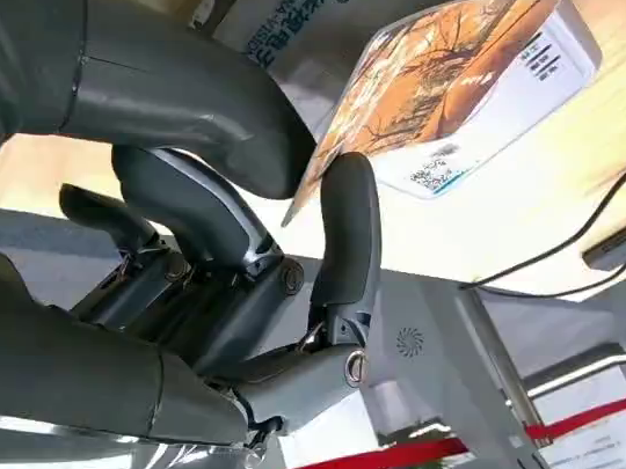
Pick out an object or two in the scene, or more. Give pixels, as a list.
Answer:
- card [435, 77]

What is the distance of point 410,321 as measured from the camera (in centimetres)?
149.9

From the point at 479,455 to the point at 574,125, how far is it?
1269 mm

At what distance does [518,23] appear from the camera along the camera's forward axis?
0.13 meters

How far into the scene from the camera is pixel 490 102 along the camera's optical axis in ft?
0.55

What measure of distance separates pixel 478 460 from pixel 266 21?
142.3cm

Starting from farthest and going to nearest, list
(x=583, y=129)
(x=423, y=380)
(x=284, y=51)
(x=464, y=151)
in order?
(x=423, y=380), (x=583, y=129), (x=464, y=151), (x=284, y=51)

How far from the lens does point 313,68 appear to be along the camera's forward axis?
0.435 ft

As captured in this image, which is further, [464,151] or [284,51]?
[464,151]

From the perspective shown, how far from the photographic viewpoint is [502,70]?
0.15 meters

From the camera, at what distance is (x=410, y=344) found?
150.1 centimetres

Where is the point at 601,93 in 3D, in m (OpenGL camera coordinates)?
(0.136, 0.067, -0.234)

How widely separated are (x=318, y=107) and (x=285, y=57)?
0.068ft

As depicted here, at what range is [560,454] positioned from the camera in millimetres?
6079

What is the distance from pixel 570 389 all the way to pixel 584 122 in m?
6.53

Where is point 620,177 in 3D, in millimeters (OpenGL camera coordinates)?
(200, 37, -321)

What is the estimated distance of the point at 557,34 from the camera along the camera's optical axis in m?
0.15

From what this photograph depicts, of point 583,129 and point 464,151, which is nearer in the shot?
point 464,151
